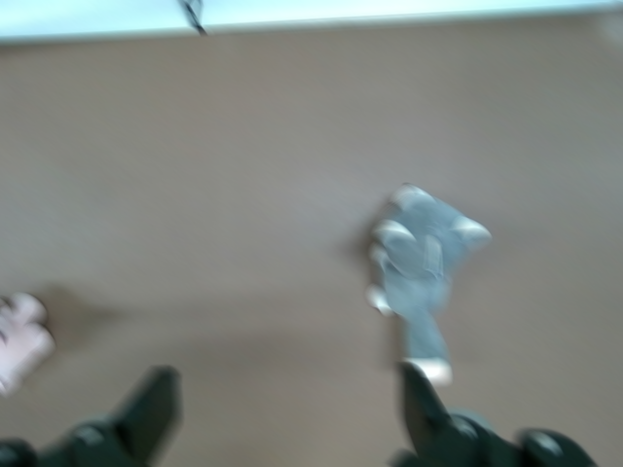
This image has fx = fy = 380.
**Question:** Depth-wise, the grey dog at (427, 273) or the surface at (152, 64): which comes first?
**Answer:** Between the grey dog at (427, 273) and the surface at (152, 64), the one more in the foreground is the grey dog at (427, 273).

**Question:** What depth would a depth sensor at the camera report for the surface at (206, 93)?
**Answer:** In camera coordinates, the surface at (206, 93) has a depth of 636 millimeters.

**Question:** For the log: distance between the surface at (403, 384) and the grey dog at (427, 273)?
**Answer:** The actual distance between the surface at (403, 384) and the grey dog at (427, 273) is close to 381 millimeters.

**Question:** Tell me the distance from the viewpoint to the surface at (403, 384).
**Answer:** The camera sees the surface at (403, 384) at a depth of 141 millimeters.

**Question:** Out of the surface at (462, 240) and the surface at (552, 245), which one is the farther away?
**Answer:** Of the surface at (462, 240) and the surface at (552, 245), the one sitting further away is the surface at (552, 245).

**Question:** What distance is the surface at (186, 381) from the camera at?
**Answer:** The distance from the camera to the surface at (186, 381) comes out to 624 millimeters.

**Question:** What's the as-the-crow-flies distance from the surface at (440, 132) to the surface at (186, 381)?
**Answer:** In the real scene, the surface at (440, 132) and the surface at (186, 381) are separated by 598 millimeters, point to point.

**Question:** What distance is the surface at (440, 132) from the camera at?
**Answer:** The range from the camera to the surface at (440, 132) is 639 millimeters.

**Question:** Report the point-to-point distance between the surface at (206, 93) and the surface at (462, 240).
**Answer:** The straight-line distance between the surface at (206, 93) and the surface at (462, 240) is 472 millimeters.

